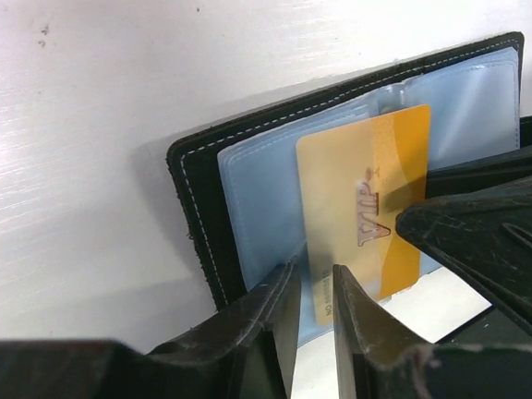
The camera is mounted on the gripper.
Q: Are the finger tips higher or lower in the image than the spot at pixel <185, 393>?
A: higher
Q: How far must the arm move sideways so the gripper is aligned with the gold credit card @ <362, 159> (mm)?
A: 17 millimeters right
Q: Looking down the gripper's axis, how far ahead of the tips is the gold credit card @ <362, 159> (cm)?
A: 2.6 centimeters
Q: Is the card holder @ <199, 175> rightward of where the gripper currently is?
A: no
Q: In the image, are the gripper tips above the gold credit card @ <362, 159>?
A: no
